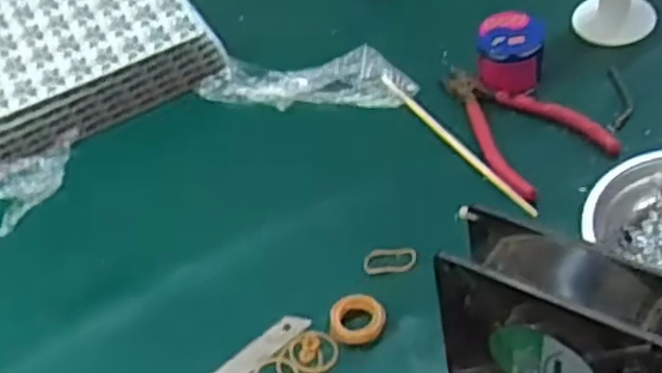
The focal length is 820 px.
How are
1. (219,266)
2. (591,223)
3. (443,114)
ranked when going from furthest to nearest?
(443,114) > (219,266) > (591,223)

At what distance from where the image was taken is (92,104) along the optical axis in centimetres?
67.5

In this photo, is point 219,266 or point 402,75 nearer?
point 219,266

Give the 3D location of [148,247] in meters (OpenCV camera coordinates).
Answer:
(-0.128, 0.043, 0.582)

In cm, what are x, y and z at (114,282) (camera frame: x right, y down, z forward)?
(-14.8, 6.6, 56.8)

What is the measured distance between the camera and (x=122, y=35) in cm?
68.5

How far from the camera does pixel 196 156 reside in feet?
2.096

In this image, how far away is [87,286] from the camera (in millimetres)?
571

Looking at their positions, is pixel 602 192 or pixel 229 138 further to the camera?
pixel 229 138

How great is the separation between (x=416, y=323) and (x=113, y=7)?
0.399 meters

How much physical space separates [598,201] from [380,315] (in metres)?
0.154

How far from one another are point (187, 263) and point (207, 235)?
0.025 meters

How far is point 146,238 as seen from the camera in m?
0.587

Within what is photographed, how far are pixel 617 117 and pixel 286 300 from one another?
0.282 metres

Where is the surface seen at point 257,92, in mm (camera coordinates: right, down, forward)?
(-59, -77, 677)

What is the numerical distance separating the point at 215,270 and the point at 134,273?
0.058 meters

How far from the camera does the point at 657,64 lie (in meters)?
0.642

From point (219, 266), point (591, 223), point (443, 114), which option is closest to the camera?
point (591, 223)

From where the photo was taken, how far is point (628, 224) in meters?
0.518

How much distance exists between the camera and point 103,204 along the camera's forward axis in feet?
2.018

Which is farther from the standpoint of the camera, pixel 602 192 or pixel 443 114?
pixel 443 114

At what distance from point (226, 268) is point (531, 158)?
0.232m

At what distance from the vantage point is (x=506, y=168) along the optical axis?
0.570 meters
